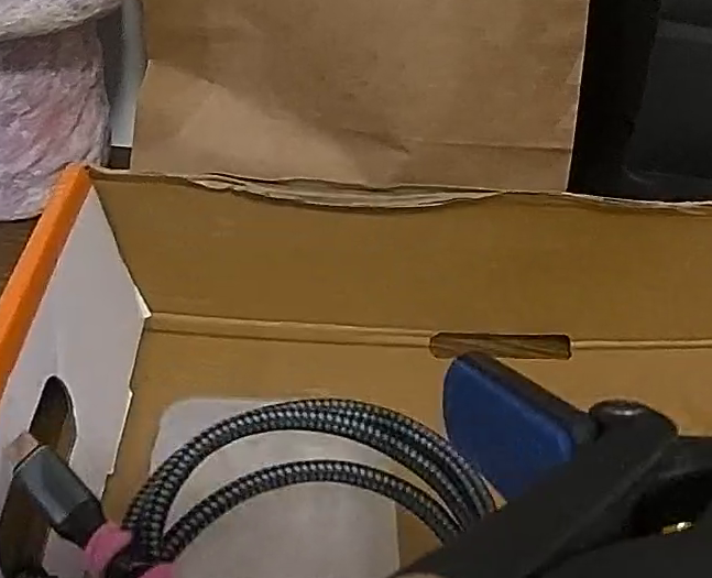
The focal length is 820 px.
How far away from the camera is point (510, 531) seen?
0.078m

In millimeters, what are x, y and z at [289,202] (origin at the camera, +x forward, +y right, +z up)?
(279, -22, 30)

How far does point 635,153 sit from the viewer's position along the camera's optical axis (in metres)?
0.319

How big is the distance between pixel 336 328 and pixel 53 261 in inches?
4.73

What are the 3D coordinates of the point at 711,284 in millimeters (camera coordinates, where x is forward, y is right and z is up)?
(316, 146, -3)

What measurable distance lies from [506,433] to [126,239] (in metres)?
0.192

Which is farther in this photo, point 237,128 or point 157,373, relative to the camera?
point 237,128

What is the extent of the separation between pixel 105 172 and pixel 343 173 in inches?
4.93

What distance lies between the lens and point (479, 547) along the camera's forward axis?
7.5 centimetres

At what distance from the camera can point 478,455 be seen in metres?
0.135

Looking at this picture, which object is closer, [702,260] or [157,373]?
[157,373]

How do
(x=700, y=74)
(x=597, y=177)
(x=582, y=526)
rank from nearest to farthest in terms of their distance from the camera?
1. (x=582, y=526)
2. (x=700, y=74)
3. (x=597, y=177)

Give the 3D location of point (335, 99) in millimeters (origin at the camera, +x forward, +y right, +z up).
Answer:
(351, -8, 82)

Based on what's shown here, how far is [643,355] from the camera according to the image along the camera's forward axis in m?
0.326

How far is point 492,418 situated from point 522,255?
0.582 feet

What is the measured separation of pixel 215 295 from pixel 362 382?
63 mm

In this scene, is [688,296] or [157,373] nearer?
[157,373]

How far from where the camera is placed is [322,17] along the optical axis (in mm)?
334

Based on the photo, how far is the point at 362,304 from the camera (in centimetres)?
30.7

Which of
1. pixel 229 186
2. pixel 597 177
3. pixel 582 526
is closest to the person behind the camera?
pixel 582 526

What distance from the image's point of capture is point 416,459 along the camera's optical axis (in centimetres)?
20.1

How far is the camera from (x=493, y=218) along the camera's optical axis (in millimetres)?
289

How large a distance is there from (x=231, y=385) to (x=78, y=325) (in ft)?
0.218
